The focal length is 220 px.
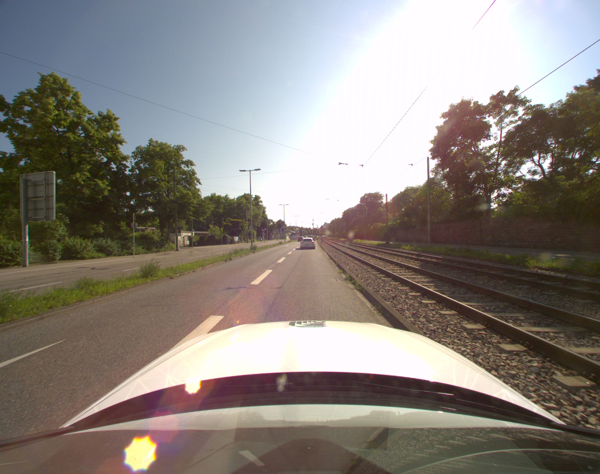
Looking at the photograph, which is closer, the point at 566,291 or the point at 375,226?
the point at 566,291

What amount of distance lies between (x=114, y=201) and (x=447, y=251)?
31.4 metres

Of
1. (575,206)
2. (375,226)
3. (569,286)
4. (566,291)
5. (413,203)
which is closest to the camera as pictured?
(566,291)

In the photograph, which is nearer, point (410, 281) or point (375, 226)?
point (410, 281)

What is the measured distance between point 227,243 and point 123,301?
4697cm

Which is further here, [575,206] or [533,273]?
[575,206]

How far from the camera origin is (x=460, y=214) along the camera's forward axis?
21.8 m

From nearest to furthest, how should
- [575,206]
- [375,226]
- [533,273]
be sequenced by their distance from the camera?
1. [533,273]
2. [575,206]
3. [375,226]

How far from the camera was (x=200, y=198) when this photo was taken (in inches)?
1196

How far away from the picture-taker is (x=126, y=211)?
89.1 feet

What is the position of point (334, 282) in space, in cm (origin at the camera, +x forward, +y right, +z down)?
(752, 101, 154)

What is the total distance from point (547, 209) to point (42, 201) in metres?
31.3

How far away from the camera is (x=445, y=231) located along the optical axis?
24.9 metres

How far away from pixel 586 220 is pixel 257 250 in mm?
23202

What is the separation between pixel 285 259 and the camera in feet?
50.1

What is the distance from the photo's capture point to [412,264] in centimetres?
1093

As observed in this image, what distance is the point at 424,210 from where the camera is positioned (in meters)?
29.3

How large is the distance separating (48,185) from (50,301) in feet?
47.2

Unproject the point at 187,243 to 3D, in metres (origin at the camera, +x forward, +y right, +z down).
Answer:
(54.47, -28.28, 1.81)

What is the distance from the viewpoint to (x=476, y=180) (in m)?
22.3

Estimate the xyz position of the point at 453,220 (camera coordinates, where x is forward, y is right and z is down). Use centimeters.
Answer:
(2424, 1613, -158)

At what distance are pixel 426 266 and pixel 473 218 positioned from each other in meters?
17.1

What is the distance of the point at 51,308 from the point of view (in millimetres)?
4647
